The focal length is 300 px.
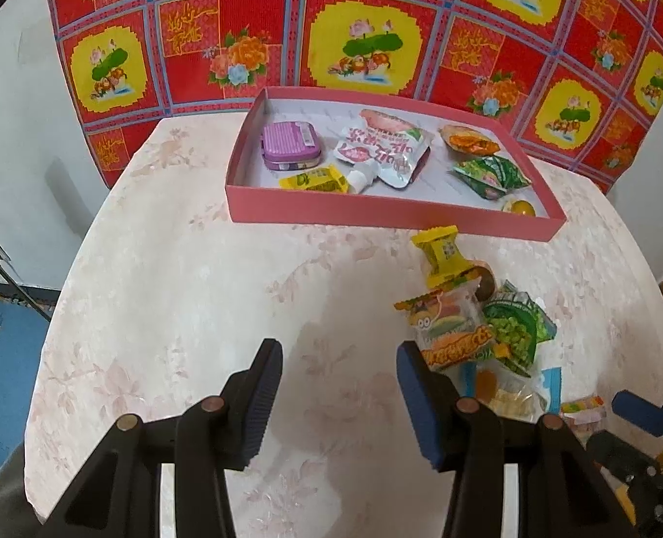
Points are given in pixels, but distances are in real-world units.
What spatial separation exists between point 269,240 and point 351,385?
0.10 m

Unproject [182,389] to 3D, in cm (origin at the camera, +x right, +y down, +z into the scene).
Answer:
(-7.8, 6.2, 13.2)

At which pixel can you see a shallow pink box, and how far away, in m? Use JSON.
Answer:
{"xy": [384, 213], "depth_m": 0.194}

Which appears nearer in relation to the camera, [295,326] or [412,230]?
[295,326]

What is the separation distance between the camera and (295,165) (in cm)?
22.6

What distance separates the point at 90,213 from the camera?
15.67 inches

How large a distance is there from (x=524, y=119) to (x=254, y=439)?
0.43 m

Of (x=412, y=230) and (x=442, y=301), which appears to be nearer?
(x=442, y=301)

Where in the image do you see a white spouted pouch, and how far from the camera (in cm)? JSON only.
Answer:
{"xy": [384, 155], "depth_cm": 22.0}

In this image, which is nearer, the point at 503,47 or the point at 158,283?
the point at 158,283

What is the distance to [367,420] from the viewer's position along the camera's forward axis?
13.5 centimetres

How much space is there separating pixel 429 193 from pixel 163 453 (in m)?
0.25

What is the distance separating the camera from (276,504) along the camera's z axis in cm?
10.6

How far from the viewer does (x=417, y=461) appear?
0.406 feet

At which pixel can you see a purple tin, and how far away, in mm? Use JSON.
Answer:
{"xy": [292, 145], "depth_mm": 225}

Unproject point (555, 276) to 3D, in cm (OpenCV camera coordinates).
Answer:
(19.4, 0.7, 20.5)

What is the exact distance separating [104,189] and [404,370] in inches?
19.24

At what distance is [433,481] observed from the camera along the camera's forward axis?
0.12m

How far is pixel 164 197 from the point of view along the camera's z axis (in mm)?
204

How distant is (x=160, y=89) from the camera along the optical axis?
252mm
